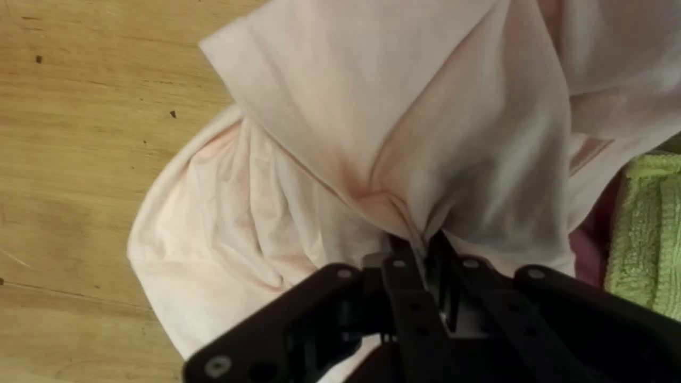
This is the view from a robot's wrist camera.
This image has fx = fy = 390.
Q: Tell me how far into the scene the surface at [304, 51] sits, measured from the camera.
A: 16.2 cm.
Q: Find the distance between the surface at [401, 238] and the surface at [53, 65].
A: 25.3 cm.
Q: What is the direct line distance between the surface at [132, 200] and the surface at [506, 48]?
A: 24.7 cm.
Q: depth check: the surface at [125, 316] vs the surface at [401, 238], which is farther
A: The surface at [125, 316].
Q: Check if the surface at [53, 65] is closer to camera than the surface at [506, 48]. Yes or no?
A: No.
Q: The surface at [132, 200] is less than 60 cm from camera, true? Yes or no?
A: Yes.
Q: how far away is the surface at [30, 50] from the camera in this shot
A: 25.0 cm.
